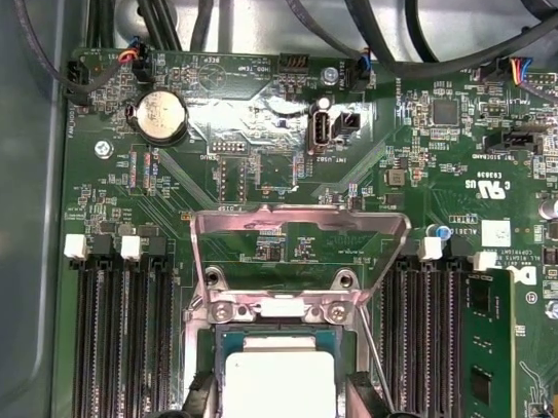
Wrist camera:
Prompt: Given the cpu at (280,399) and the surface at (33,47), return the one closer to the camera.
Response: the surface at (33,47)

Prompt: I want to know how far the green motherboard at (237,161) is from the camera. Report lengths in cm.
Response: 17.3 cm

Prompt: If I'm looking through this camera, how far away is the metal retention plate at (299,242)? Report lengths in cm.
Response: 17.3 cm

Prompt: What's the distance between the surface at (417,412) and the cpu at (280,399)? Report lengths in cm.
Response: 5.8 cm

Prompt: From the camera, how far is the surface at (312,326)? Report lengths in cm.
Response: 16.6 cm

